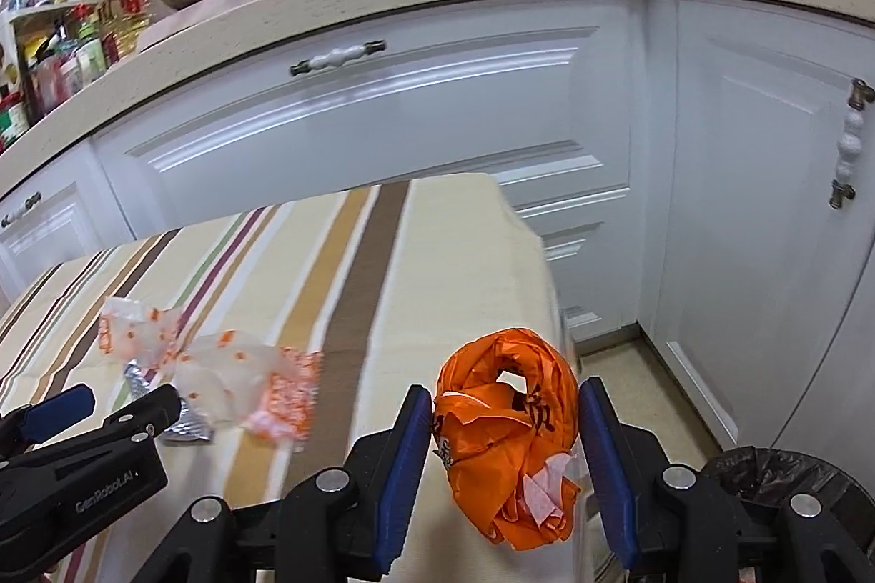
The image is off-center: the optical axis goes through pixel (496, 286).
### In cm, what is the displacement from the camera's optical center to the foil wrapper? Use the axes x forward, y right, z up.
(17.3, -15.6, -7.1)

